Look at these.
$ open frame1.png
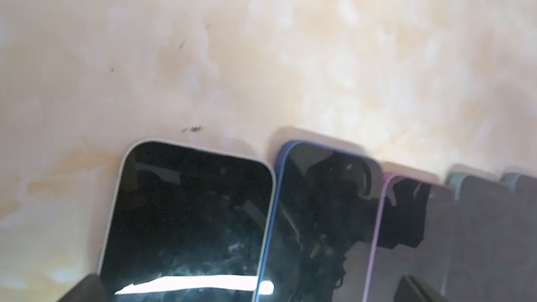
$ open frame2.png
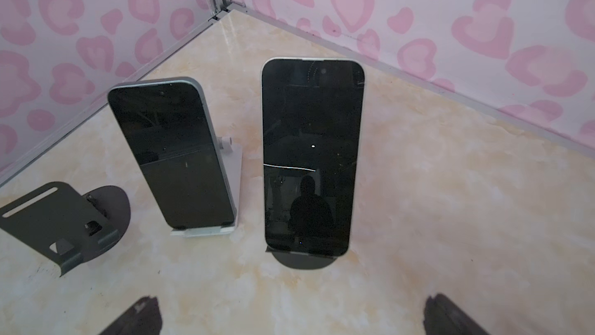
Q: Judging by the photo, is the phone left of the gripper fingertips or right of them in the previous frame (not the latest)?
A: left
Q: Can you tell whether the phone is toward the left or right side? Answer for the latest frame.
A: left
